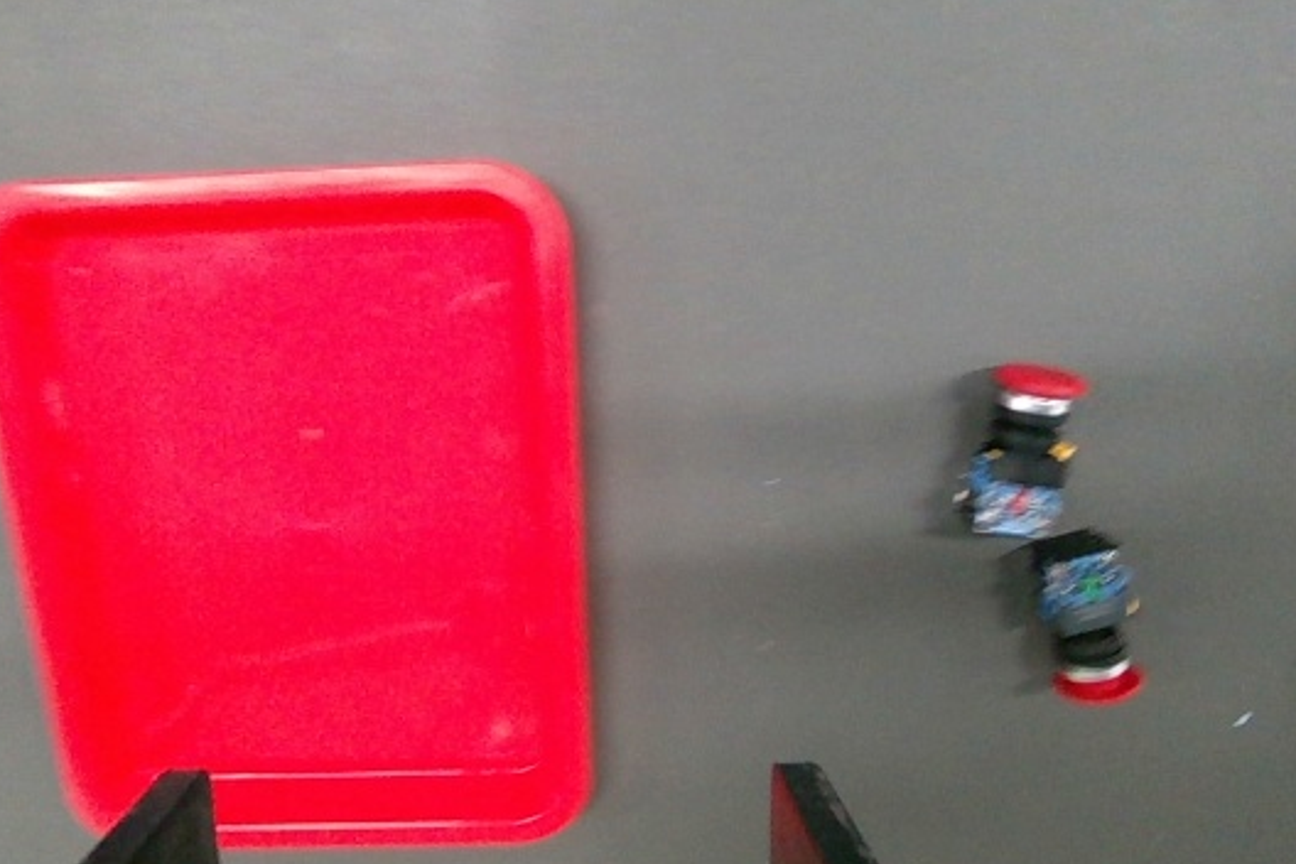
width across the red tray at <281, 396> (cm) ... 27
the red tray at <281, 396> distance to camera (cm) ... 45
